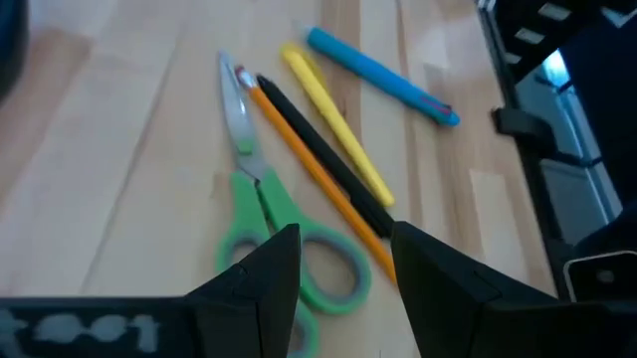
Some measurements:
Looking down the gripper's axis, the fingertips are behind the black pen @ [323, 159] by 0.097 m.
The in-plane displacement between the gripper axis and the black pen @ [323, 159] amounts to 0.009 m to the left and 0.000 m up.
